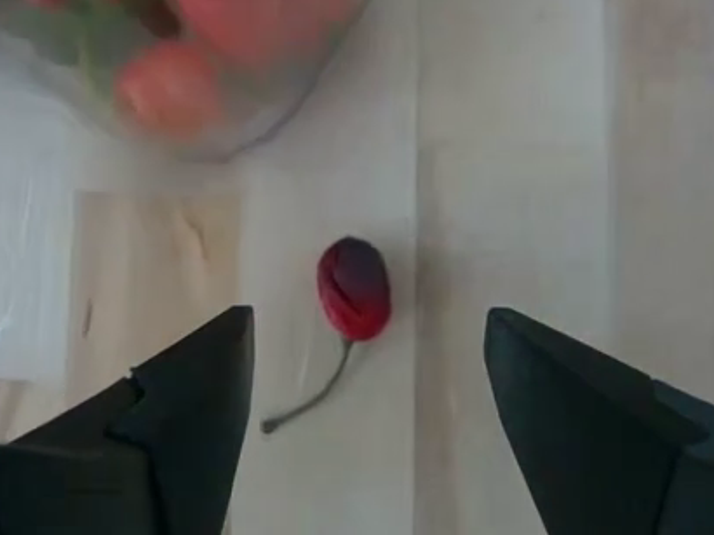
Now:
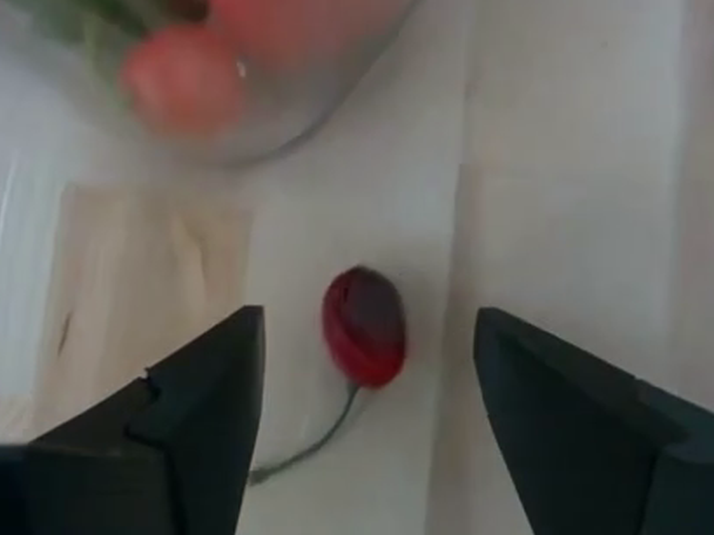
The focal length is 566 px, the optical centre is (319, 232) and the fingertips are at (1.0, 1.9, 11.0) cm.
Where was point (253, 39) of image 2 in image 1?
[223, 47]
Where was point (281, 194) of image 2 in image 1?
[265, 183]
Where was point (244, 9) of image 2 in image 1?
[213, 22]
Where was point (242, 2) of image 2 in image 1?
[211, 17]
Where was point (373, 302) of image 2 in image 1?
[360, 266]
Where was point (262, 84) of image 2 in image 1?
[236, 86]
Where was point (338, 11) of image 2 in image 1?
[293, 17]
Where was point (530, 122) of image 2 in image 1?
[476, 99]
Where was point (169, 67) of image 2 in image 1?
[155, 78]
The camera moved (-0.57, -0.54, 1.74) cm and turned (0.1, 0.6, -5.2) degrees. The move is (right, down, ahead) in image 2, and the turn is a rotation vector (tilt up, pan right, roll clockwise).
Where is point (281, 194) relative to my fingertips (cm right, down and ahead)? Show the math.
Match in image 1: (265, 183)
Lens distortion: small
Corrected for the turn = (265, 183) rotated by (-0.1, -0.6, 5.2) degrees = (264, 179)
Shift in x = 264 − 281 = -17 px
Pixels from centre = 264 − 319 = -55 px
Depth = (focal length × move right − pixels from centre × move ahead) ÷ shift = (566 × (-0.57) − (-55) × 1.74) ÷ (-17) = (-322.62 − (-95.7)) ÷ (-17) = -226.92 ÷ (-17) = 13.3 cm
Right of the camera = (x − centre x) × depth ÷ focal length = (281 − 319) × 13.3 ÷ 566 = -0.9 cm
Down from the camera = (y − centre y) × depth ÷ focal length = (194 − 232) × 13.3 ÷ 566 = -0.9 cm
From the fingertips = (right, down, depth) − fingertips = (-0.9, -0.9, 13.3) − (1.0, 1.9, 11.0) = (-1.9, -2.8, 2.3) cm
Would the fingertips close on that exact spot? no
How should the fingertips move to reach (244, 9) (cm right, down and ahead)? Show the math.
Match in image 1: (213, 22)
Lens distortion: small
Corrected for the turn = (213, 22) rotated by (-0.1, -0.6, 5.2) degrees = (226, 14)
Shift in x = 226 − 244 = -18 px
Pixels from centre = 226 − 319 = -93 px
Depth = (focal length × move right − pixels from centre × move ahead) ÷ shift = (566 × (-0.57) − (-93) × 1.74) ÷ (-18) = (-322.62 − (-161.82)) ÷ (-18) = -160.8 ÷ (-18) = 8.9 cm
Right of the camera = (x − centre x) × depth ÷ focal length = (244 − 319) × 8.9 ÷ 566 = -1.2 cm
Down from the camera = (y − centre y) × depth ÷ focal length = (9 − 232) × 8.9 ÷ 566 = -3.5 cm
From the fingertips = (right, down, depth) − fingertips = (-1.2, -3.5, 8.9) − (1.0, 1.9, 11.0) = (-2.2, -5.4, -2.1) cm
Would the fingertips close on that exact spot? no
